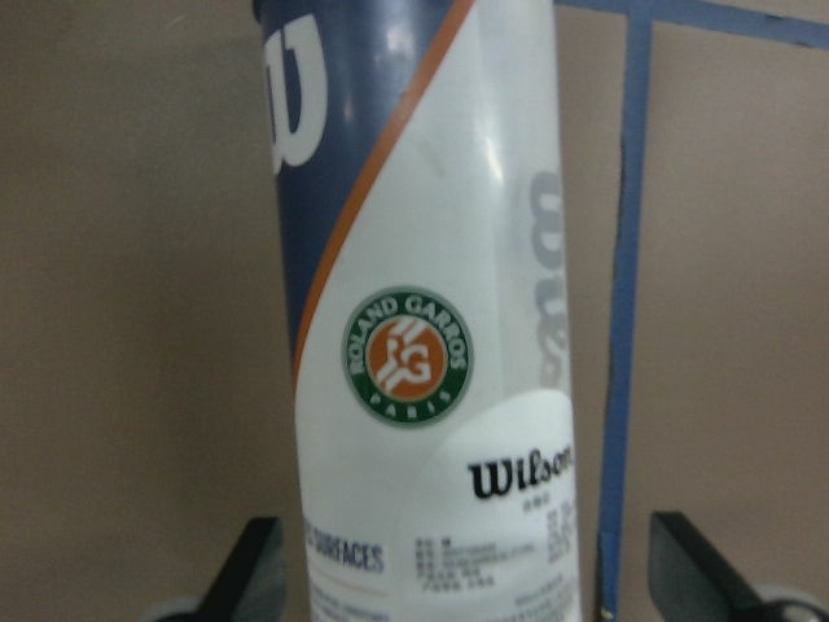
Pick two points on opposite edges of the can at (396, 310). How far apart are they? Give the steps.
Actual size ≈ 6.2 cm
Endpoints: (289, 316), (566, 303)
Apparent size = √((566 - 289)² + (316 - 303)²) = 277 px
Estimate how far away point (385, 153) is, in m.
0.115
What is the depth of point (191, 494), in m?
0.187
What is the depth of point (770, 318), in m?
0.236
